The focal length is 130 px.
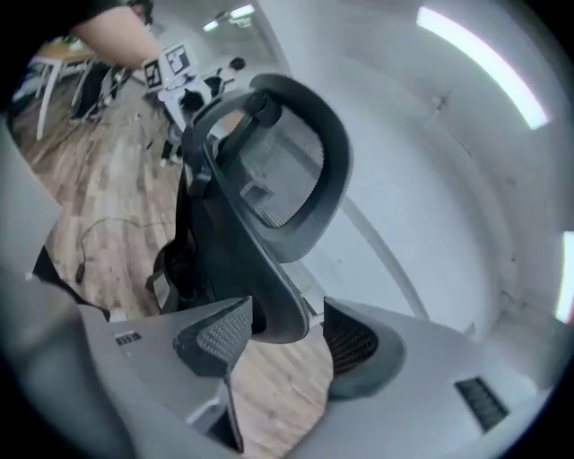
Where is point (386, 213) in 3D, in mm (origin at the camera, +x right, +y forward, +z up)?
(1183, 1410, 183)

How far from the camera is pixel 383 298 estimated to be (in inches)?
58.78

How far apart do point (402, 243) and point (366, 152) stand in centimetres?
121.2

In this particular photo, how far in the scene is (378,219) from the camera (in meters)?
1.446

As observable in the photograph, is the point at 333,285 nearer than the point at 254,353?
No

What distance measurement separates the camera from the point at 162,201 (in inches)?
42.90

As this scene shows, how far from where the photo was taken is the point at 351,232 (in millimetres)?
1642

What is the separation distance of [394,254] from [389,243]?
0.487 ft

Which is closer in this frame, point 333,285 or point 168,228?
point 168,228

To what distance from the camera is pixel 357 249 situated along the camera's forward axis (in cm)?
161.9

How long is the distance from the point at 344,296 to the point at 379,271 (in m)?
0.581

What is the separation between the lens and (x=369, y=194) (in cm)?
146.6

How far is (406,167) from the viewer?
1287 mm

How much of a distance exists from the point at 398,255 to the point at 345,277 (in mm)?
734

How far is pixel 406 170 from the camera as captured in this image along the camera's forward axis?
4.233ft

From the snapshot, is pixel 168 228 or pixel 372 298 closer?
pixel 168 228

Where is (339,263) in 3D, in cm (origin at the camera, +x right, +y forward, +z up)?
(69.1, 170.5, -45.4)

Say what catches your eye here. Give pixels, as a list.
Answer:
- backrest mesh (287,176)
